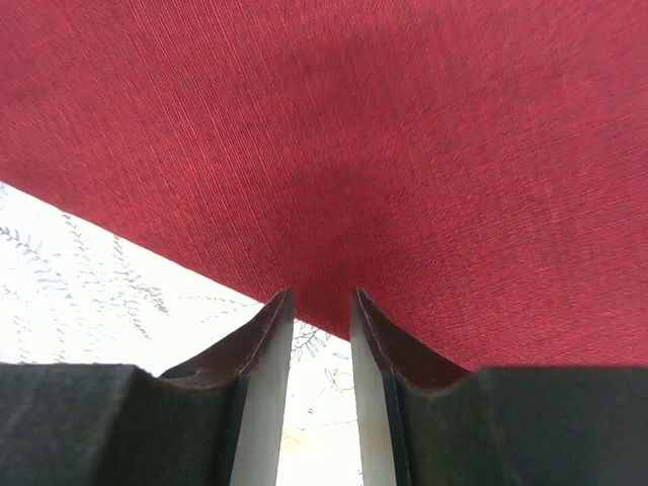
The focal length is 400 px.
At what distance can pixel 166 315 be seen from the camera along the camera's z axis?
182mm

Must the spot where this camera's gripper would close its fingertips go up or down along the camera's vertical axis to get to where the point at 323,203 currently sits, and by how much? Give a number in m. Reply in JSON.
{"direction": "up", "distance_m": 0.036}

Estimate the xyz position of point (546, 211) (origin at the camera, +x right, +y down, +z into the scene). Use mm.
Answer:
(79, -13, 141)

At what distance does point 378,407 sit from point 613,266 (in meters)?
0.12

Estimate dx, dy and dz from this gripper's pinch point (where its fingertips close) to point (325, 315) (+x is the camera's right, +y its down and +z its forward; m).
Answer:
(0.002, 0.010, 0.019)

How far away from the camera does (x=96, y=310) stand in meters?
0.19

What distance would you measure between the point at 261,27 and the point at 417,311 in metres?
0.12

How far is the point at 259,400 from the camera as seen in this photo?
7.4 cm

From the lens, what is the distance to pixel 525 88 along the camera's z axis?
0.13 metres

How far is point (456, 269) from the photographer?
154 mm

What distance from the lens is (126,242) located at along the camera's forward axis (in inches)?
6.70

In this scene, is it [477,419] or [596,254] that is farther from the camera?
[596,254]

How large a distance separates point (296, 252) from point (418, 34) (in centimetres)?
8.8

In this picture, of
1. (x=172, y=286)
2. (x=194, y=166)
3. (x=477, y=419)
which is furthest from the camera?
(x=172, y=286)

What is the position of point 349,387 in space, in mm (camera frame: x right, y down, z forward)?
(12, 65, 184)

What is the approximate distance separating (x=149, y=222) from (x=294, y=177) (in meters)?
0.07

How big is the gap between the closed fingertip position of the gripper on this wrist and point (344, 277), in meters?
0.02

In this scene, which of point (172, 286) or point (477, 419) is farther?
point (172, 286)

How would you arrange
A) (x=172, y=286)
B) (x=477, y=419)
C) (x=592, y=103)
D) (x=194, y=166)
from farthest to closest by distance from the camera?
(x=172, y=286), (x=194, y=166), (x=592, y=103), (x=477, y=419)

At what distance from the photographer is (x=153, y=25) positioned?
0.441 ft

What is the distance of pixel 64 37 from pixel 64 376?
153 mm

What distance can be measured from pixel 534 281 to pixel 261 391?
0.12 m

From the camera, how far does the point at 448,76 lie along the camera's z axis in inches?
5.07

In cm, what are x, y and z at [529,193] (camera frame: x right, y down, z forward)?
(7.2, -1.9, 13.9)

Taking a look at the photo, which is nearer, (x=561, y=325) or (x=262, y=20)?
(x=262, y=20)

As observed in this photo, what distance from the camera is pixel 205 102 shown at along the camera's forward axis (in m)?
0.14

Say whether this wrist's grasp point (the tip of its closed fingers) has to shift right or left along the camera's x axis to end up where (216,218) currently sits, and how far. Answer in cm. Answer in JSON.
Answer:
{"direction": "left", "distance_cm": 4.2}
